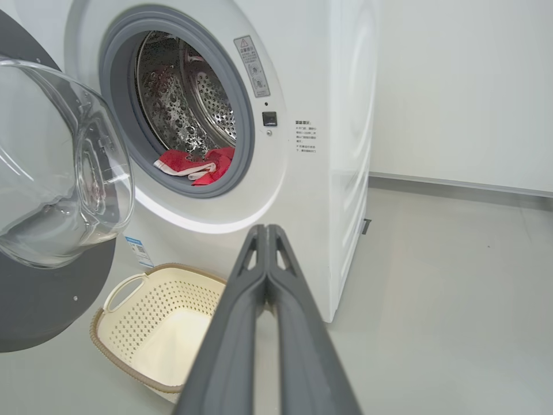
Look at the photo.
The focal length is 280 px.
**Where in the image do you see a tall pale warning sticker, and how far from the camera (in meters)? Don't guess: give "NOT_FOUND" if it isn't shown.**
column 252, row 65, 0.41 metres

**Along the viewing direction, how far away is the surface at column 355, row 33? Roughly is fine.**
Around 0.44 metres

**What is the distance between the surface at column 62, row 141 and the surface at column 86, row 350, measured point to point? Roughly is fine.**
Around 0.54 metres

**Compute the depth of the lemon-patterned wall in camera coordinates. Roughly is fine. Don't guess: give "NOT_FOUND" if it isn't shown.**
NOT_FOUND

